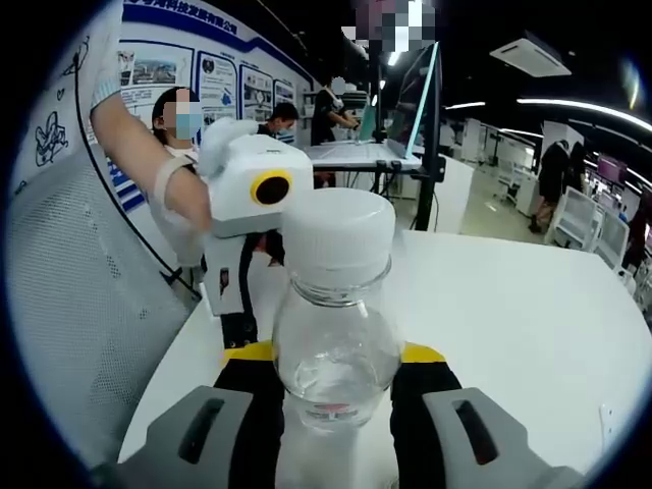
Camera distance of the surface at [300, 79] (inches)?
About 136.3 in.
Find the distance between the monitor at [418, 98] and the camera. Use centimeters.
About 27.3 cm.
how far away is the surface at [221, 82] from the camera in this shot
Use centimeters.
About 147.2 cm.
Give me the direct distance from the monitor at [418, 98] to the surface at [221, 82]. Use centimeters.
About 229.5 cm.
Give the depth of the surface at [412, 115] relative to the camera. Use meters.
About 0.300 m.
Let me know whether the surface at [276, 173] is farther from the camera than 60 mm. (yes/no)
Yes.
